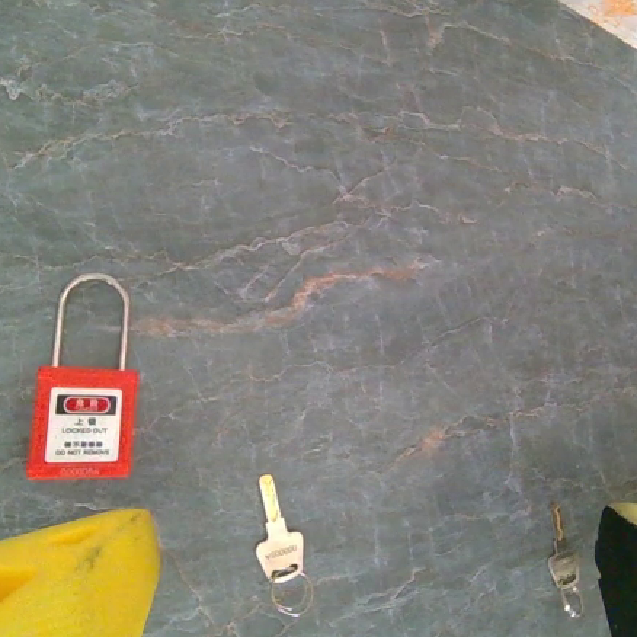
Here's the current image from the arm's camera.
When rendering a z-buffer whose values increase with distance from the camera, which has the larger value, the small silver key at [565, 562] or the red padlock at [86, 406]?
the small silver key

If the small silver key at [565, 562] were dragged vertically to the bottom of the photo, would the bottom-left quarter contain it?
no

Measuring distance in pixels from the image's bottom edge, which of the small silver key at [565, 562] or the red padlock is closer?
the small silver key

Drawing a vertical line through the small silver key at [565, 562], how many of the red padlock and the small silver key at [565, 562] lie strictly to its right in the picture: none or one?
none

Of the red padlock and the small silver key at [565, 562], is the small silver key at [565, 562] the one that isn't nearer the camera?
yes

